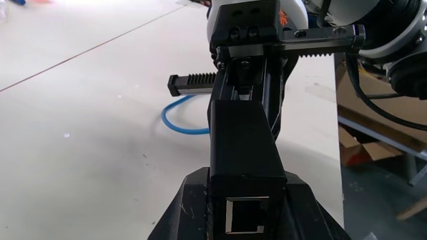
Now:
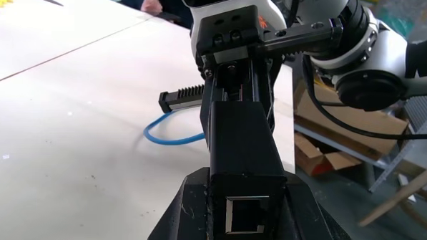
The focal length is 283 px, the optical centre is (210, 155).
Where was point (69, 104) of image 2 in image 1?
[117, 88]
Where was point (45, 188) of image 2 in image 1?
[100, 165]
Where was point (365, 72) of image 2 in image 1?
[421, 53]
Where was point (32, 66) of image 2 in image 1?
[82, 52]
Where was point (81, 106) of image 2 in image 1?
[128, 90]
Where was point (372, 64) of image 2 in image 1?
out of view
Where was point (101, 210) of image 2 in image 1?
[150, 187]
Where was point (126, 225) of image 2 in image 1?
hidden
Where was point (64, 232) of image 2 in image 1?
[119, 205]
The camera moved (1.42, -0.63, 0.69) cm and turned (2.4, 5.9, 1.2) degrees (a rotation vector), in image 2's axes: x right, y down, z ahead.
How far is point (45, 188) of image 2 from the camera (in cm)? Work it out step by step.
Same point in image 1: (100, 165)
Lens distortion: small
Without the rotation = (100, 165) rotated by (-2.4, -5.9, -1.2) degrees = (65, 180)
Disparity in x = 65 - 45 = 20 px
Pixels from centre = 65 - 210 = -145 px
Depth = (focal length * move right - pixels from centre * move ahead) / disparity = (283 * 1.42 - (-145) * 0.69) / 20 = (401.86 - (-100.05)) / 20 = 501.91 / 20 = 25.1 cm
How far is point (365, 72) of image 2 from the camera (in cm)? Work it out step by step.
Same point in image 1: (421, 53)
Lens distortion: small
Without the rotation = (421, 53) rotated by (-2.4, -5.9, -1.2) degrees = (374, 69)
Disparity in x = 374 - 365 = 9 px, too small to triangulate
Depth ~ 27.2 cm
